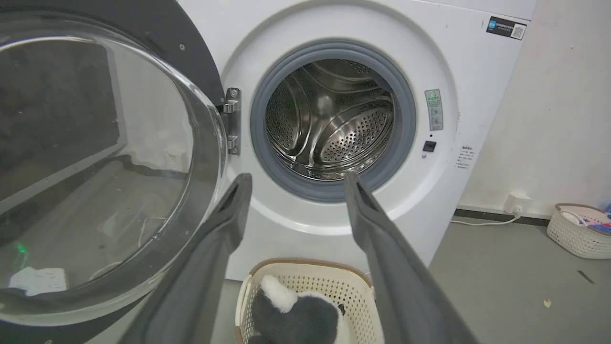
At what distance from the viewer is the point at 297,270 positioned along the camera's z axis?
0.591 m

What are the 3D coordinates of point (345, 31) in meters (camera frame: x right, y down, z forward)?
(0.075, -0.239, 0.407)

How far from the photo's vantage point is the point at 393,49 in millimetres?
411

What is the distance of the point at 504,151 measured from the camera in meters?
0.995

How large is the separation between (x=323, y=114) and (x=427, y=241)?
512mm

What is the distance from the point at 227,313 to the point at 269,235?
230 millimetres

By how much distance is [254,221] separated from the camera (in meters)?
0.561

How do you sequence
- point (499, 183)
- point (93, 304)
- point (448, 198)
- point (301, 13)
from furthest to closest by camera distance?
point (499, 183), point (448, 198), point (301, 13), point (93, 304)

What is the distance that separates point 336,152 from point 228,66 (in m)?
0.506

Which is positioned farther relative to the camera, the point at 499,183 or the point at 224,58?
the point at 499,183

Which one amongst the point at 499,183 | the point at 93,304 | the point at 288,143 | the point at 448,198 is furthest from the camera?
the point at 499,183

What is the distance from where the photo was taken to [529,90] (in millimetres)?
885

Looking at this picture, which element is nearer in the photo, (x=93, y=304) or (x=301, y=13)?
(x=93, y=304)

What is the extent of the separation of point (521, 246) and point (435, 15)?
111.7 cm

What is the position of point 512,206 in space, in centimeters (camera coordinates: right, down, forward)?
(99.3, 18.6, 106.5)

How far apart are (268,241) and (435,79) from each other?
1.663 feet

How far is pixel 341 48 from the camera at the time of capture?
0.419 meters

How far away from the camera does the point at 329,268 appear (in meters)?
0.587

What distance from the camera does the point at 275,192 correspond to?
0.548 m

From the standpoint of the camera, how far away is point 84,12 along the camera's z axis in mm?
211

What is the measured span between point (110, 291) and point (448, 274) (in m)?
0.938

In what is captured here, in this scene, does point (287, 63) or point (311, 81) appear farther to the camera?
point (311, 81)

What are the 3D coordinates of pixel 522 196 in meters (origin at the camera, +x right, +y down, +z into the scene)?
(1.037, 0.136, 1.058)
